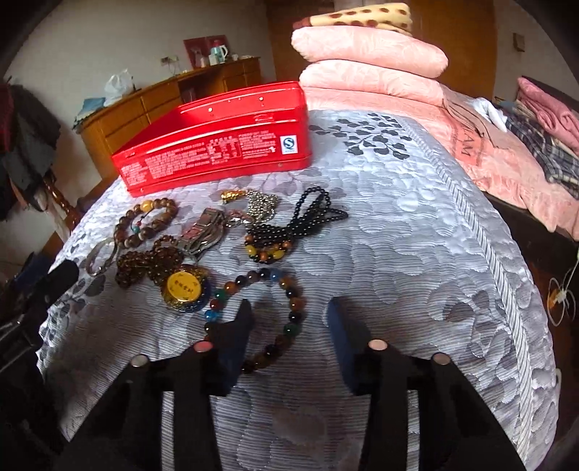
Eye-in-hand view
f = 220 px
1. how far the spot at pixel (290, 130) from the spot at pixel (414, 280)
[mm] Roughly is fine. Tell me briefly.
Roughly 168 mm in a straight line.
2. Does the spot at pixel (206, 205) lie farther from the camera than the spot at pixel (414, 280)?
yes
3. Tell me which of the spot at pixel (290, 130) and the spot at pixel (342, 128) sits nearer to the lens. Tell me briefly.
The spot at pixel (290, 130), by the look of it.
